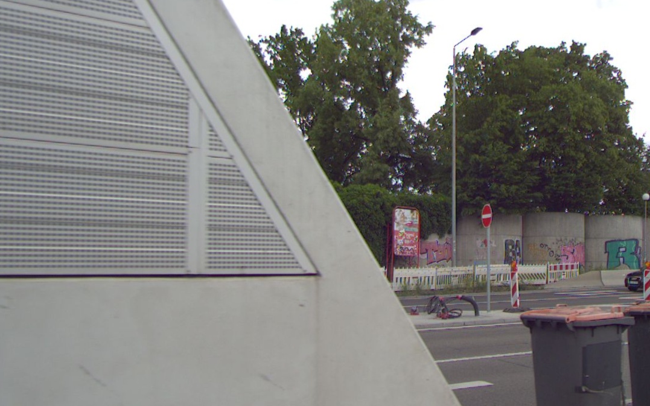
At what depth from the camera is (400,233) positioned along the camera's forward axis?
33.1 m

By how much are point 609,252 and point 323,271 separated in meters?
39.4

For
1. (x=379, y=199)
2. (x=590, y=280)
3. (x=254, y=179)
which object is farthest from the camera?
(x=379, y=199)

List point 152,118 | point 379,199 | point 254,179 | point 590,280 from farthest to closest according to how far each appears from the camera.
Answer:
point 379,199 → point 590,280 → point 254,179 → point 152,118

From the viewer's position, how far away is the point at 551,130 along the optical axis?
1362 inches

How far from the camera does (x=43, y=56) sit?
98.9 inches

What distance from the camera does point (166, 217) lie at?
2.64 metres

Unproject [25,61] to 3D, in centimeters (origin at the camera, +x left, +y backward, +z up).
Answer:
(113, -250, 51)

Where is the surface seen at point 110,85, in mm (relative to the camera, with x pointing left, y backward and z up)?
(850, -2583, 446)

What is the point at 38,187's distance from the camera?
2484 millimetres

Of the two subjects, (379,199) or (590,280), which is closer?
(590,280)

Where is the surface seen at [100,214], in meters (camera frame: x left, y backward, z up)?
(0.89, -2.53, -0.05)

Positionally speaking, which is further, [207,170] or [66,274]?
[207,170]

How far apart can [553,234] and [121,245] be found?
3729cm

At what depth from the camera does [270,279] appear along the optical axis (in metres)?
2.78

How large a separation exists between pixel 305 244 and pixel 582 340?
2196 millimetres

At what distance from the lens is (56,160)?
98.3 inches

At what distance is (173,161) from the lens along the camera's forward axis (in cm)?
267

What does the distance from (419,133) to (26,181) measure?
38713mm

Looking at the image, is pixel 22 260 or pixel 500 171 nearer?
pixel 22 260

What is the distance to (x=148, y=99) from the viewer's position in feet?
8.67

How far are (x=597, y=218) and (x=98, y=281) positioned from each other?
40153mm

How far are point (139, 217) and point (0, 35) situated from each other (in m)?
0.81
